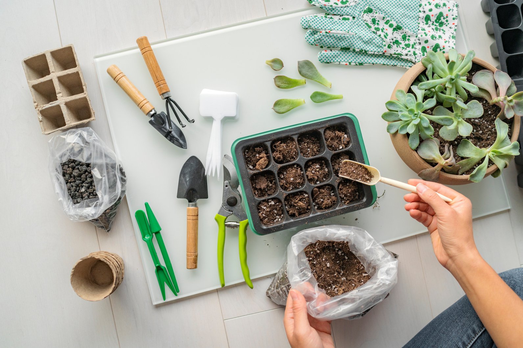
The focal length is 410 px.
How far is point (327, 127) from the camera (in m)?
0.56
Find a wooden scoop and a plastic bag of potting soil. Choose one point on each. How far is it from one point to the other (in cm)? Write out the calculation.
Wooden scoop: at (386, 180), depth ≈ 52.9 cm
Plastic bag of potting soil: at (345, 300), depth ≈ 53.0 cm
Gap across the image ≈ 16.5 cm
Depth gap = 53.0 - 52.9 = 0.1 cm
Straight-line distance = √(gap across the image² + depth gap²) = √(16.5² + 0.1²) = 16.5 cm
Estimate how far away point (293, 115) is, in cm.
62.9
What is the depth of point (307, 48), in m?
0.63
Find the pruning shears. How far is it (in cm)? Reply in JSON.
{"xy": [227, 212], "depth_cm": 60.0}
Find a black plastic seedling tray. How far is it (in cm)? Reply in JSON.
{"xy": [301, 162], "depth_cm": 55.3}
